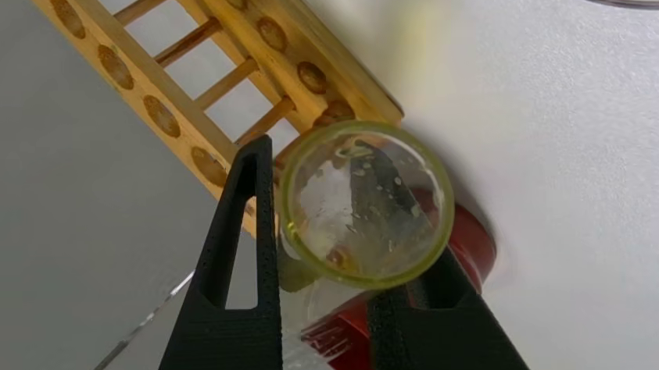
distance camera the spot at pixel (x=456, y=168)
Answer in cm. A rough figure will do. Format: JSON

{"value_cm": 26}

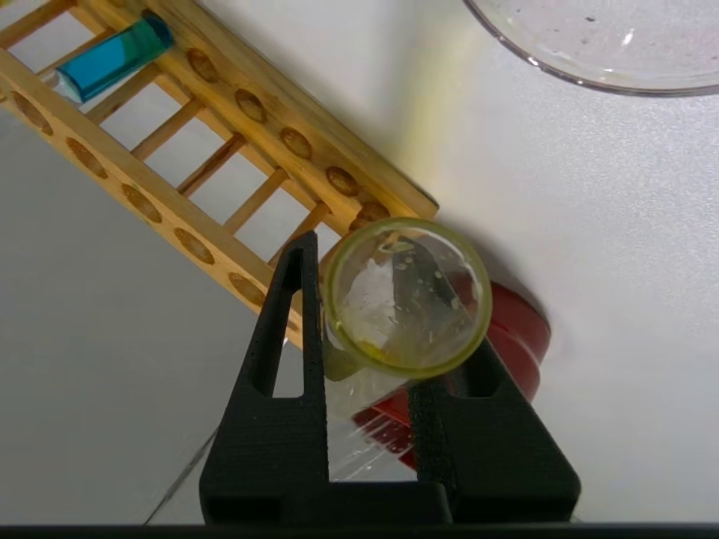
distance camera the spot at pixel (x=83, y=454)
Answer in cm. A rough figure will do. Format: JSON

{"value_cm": 34}

